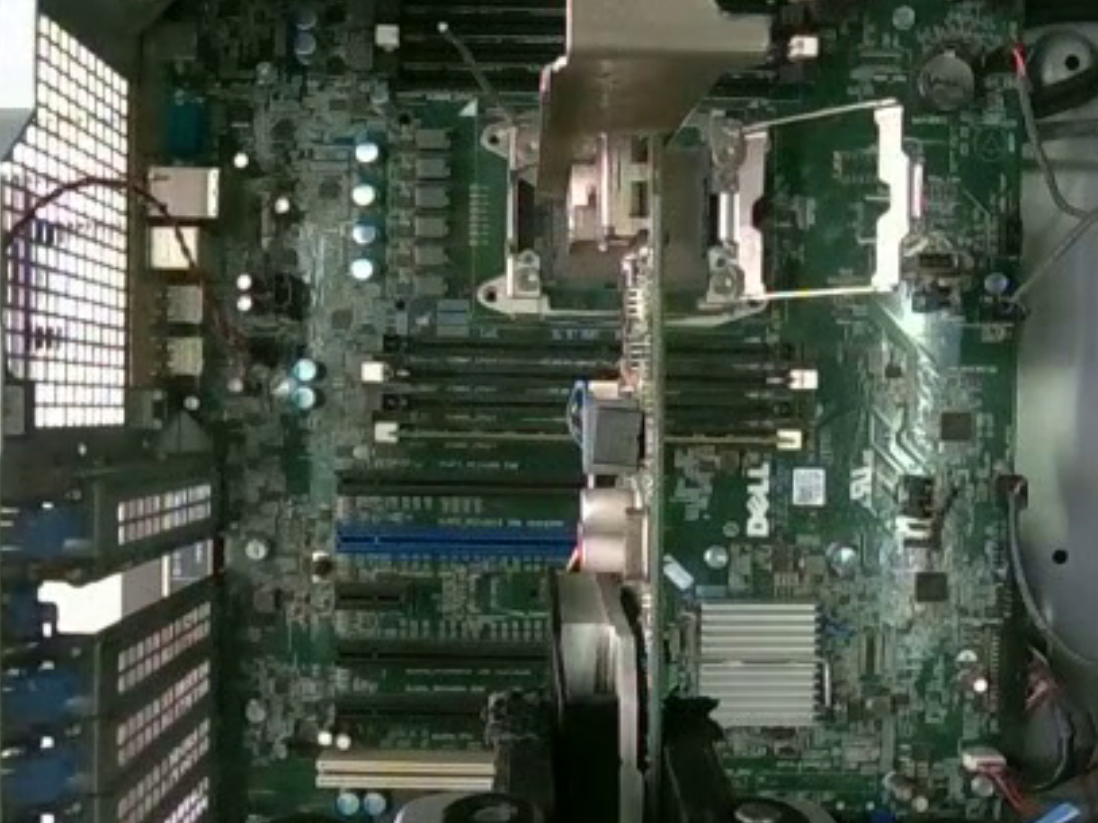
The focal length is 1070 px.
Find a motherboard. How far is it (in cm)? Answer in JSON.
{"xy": [397, 411], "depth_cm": 37.5}
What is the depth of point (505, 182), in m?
0.38
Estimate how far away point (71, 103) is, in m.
0.30
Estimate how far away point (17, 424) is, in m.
0.25
